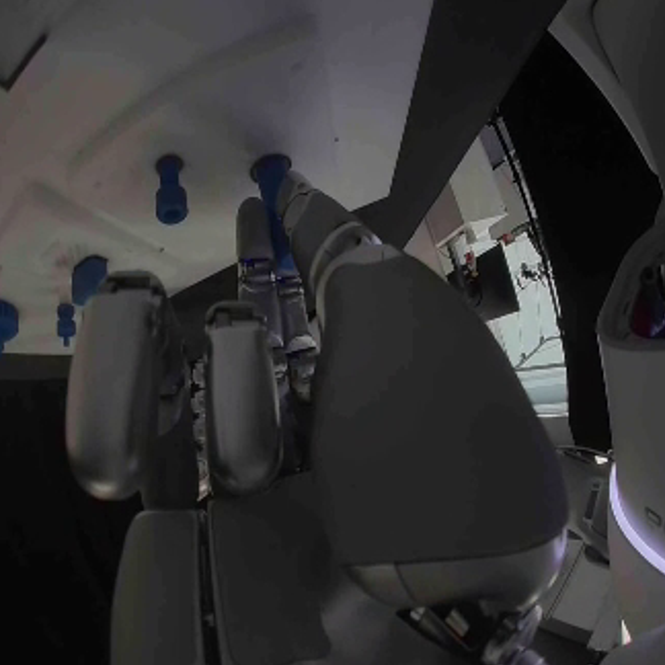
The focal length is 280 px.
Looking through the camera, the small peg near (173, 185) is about 3.7 inches away.
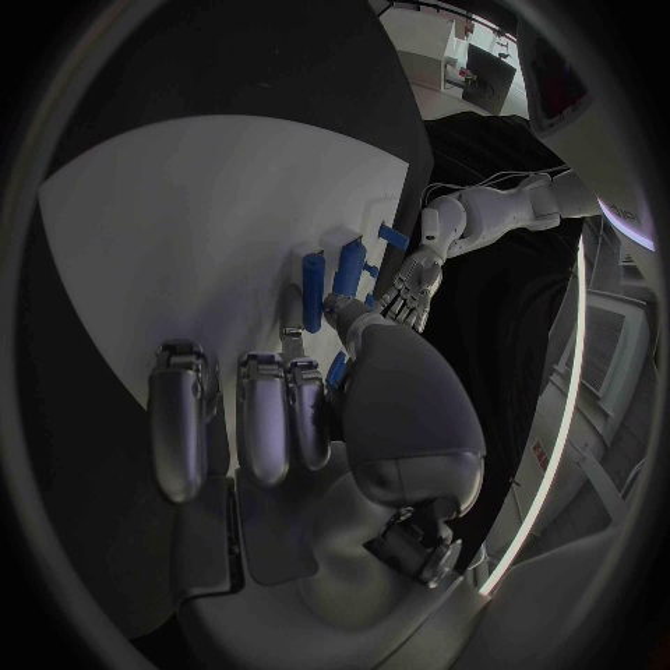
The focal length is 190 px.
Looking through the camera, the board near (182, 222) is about 2.1 inches away.
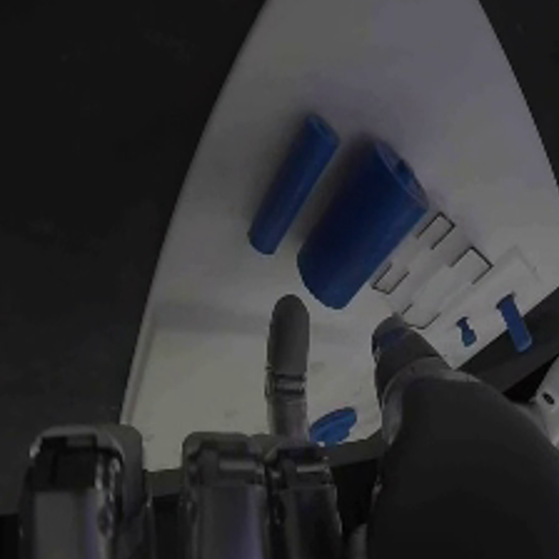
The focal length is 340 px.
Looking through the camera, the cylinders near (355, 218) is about 5.4 inches away.
